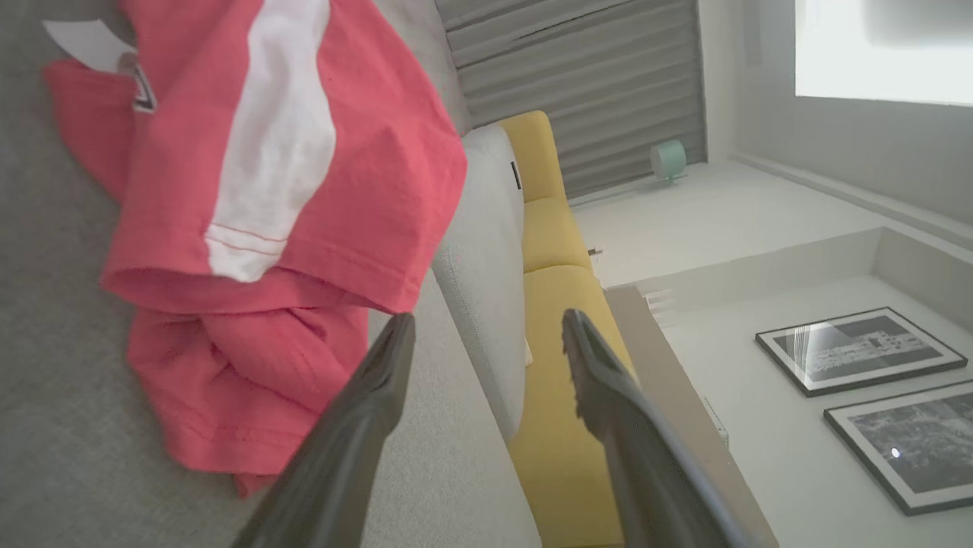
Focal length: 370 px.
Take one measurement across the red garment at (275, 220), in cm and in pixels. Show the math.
Actual size ≈ 15.6 cm
Endpoints: (105, 268), (464, 169)
Size in the image = √((464 − 105)² + (268 − 169)²) = 372 px
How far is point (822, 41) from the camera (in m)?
2.157
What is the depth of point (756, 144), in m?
3.070
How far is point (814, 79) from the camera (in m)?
2.283
